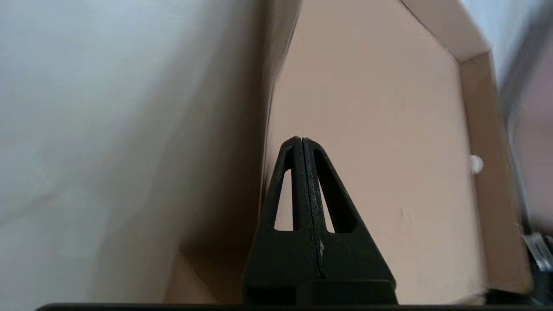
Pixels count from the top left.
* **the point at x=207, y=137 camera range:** 26.1 centimetres
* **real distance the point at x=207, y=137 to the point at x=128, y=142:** 6.5 centimetres
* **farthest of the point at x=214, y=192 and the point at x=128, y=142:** the point at x=214, y=192
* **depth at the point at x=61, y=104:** 19.8 centimetres
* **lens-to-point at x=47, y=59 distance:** 18.9 centimetres
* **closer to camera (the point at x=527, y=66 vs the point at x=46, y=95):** the point at x=46, y=95
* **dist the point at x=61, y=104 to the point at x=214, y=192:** 13.6 centimetres
